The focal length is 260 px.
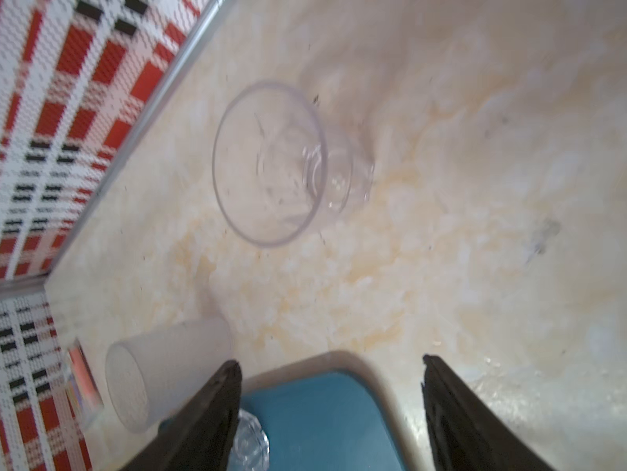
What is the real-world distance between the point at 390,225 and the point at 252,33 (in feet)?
0.73

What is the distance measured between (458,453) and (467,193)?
14.5 cm

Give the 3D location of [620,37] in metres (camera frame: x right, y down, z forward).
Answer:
(0.162, -0.097, 0.128)

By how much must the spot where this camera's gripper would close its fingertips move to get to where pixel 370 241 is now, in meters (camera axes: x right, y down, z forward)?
(0.041, -0.045, 0.117)

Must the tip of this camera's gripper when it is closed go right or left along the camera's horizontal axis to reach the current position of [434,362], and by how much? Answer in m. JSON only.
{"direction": "right", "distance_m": 0.035}

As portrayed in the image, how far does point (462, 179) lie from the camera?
0.17m

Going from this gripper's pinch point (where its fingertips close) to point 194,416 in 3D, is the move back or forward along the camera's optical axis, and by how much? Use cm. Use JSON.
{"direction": "back", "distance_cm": 2.5}

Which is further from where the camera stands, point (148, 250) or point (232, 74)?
point (148, 250)

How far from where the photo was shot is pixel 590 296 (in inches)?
5.63

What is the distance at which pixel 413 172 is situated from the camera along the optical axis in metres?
0.19

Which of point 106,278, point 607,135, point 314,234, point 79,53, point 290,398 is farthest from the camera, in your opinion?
point 106,278

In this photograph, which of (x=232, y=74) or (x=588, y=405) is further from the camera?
(x=232, y=74)

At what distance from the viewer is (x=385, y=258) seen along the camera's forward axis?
20.8 centimetres

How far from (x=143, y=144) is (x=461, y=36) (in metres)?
0.40

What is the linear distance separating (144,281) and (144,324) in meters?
0.07

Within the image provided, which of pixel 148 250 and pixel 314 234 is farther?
pixel 148 250

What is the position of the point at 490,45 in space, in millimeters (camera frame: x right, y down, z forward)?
(112, -112, 158)

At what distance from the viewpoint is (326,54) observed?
221 millimetres

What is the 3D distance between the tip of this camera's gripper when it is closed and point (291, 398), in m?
0.20

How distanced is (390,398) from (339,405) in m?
0.05

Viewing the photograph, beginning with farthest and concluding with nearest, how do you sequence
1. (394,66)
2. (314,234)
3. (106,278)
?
(106,278)
(314,234)
(394,66)

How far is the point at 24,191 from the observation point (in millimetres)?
480

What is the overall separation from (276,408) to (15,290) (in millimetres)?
787

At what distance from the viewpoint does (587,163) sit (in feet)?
0.46

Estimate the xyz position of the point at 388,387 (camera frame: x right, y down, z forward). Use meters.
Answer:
(0.062, 0.116, 0.215)

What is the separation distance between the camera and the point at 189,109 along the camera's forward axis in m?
0.33

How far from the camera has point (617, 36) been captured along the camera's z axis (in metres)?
0.13
